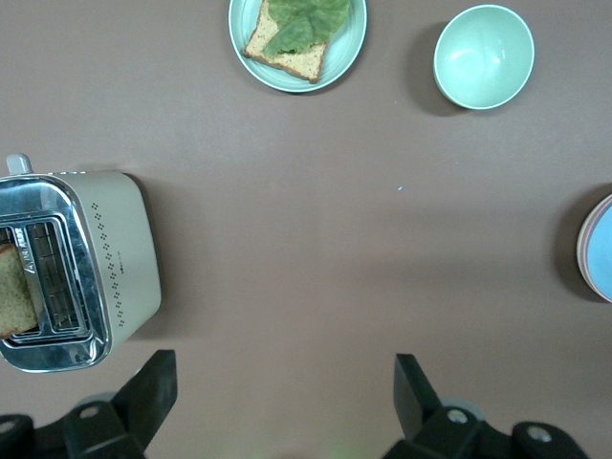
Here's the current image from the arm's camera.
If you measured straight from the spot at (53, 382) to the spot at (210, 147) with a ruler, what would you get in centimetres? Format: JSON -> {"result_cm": 52.3}
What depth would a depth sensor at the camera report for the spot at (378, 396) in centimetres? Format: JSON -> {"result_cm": 65.7}
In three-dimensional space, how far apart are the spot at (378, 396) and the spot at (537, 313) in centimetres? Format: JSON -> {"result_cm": 30.7}
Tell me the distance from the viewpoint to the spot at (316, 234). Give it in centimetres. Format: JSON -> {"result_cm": 60.8}
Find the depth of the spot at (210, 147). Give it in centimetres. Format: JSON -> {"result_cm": 59.0}
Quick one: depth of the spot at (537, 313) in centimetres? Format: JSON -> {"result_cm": 61.9}
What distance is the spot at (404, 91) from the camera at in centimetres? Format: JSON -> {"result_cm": 56.4}
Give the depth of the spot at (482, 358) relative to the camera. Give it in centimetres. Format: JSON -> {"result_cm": 63.6}
